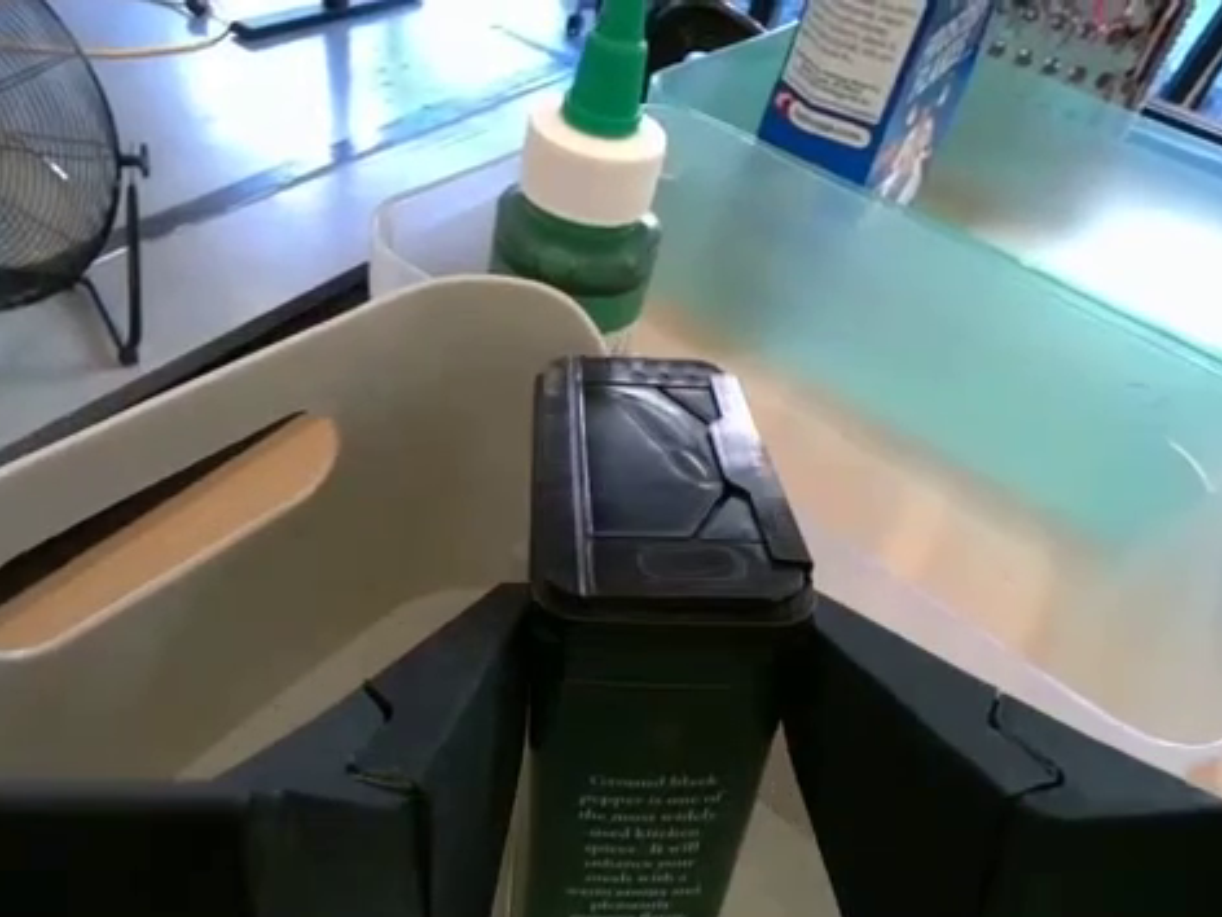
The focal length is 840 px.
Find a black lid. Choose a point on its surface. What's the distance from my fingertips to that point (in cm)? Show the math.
Where the fingertips would meet: pixel (649, 621), depth ≈ 11.0 cm
Black lid: pixel (664, 534), depth ≈ 9.6 cm
Forward = object depth − fingertip depth = 9.6 − 11.0 = -1.4 cm
Right of the fingertips ≈ 0.0 cm
Down from the fingertips ≈ -1.2 cm
Total distance = √(forward² + right² + down²) = √((-1.4)² + 0.0² + (-1.2)²) = 1.8 cm
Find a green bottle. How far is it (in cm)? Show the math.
Location: (578, 234)
Edges: (525, 139), (655, 183)
Size in the image = √((655 − 525)² + (183 − 139)²) = 137 px
Actual size ≈ 2.7 cm
Distance = focal length × actual size ÷ size in the image = 840 × 2.7 ÷ 137 = 16.6 cm
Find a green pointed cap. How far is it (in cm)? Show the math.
Location: (601, 102)
Edges: (577, 65), (642, 71)
Size in the image = √((642 − 577)² + (71 − 65)²) = 65 px
Actual size ≈ 1.2 cm
Distance = focal length × actual size ÷ size in the image = 840 × 1.2 ÷ 65 = 15.5 cm
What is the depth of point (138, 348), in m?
1.458
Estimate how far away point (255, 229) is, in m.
1.783
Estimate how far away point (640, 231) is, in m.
0.170
